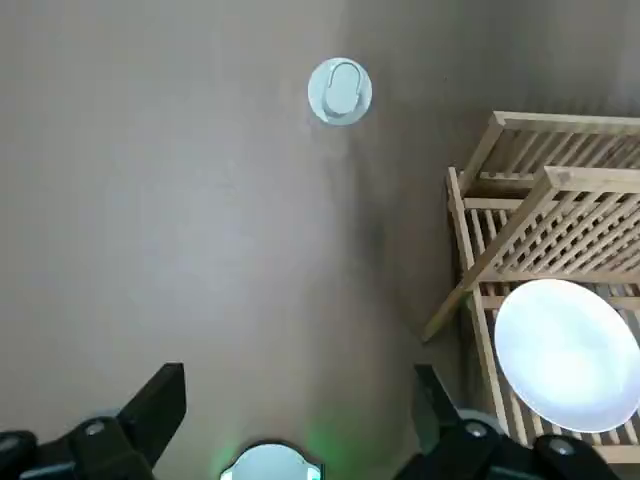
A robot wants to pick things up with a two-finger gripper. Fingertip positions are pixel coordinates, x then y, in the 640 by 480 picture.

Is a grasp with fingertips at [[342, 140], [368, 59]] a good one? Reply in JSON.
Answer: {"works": true}

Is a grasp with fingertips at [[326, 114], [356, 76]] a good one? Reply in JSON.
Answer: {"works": false, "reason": "too_narrow"}

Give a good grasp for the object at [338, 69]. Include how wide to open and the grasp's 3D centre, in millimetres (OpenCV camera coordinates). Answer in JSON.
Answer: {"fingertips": [[315, 124], [368, 65]], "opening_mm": 72, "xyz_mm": [19, -142, 367]}

